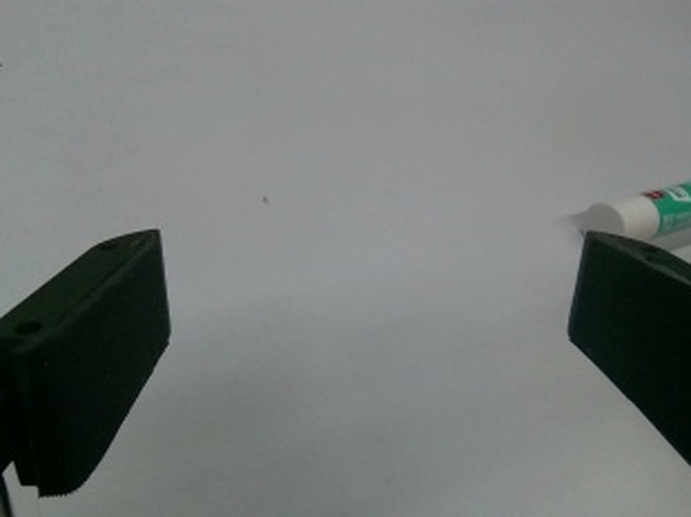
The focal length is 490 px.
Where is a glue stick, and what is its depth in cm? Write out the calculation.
Position in the image: (663, 210)
Edge pixels: (655, 189), (666, 232)
Apparent size = √((666 − 655)² + (232 − 189)²) = 44 px
True size ≈ 2.3 cm
Depth = focal length × true size ÷ apparent size = 490 × 2.3 ÷ 44 = 25.6 cm
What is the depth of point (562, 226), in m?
0.263
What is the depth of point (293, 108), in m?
0.283
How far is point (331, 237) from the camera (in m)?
0.228
